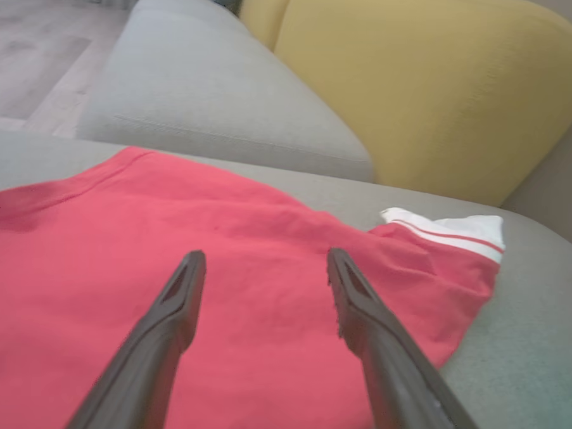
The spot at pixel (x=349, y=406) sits 16 cm from the camera.
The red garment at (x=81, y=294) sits 16 cm from the camera.
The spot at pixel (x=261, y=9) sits 164 cm from the camera.
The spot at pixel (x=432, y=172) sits 64 cm from the camera.
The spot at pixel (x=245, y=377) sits 15 cm from the camera.
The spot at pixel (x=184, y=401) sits 13 cm from the camera.
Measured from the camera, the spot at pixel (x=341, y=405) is 16 cm away.
